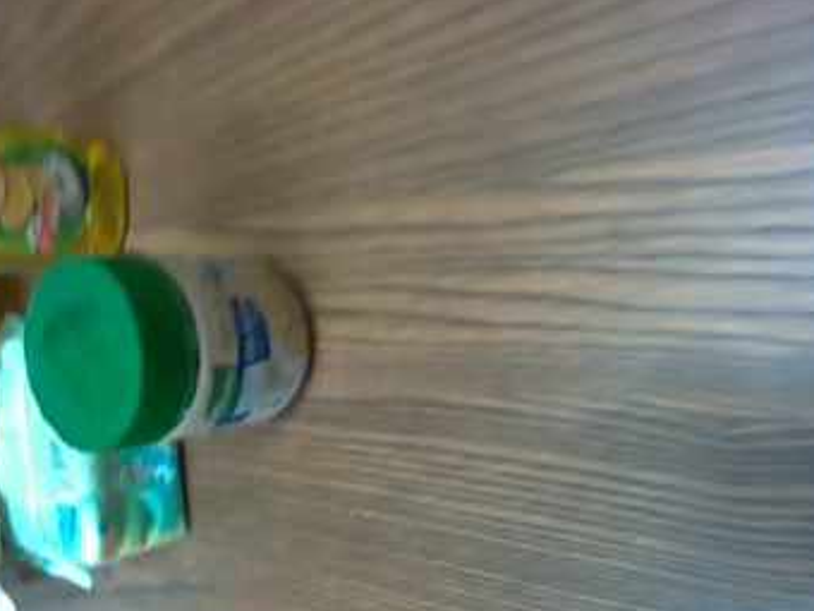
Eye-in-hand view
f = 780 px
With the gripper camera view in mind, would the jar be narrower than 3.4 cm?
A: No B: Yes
A
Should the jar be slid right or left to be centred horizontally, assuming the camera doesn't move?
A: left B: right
B
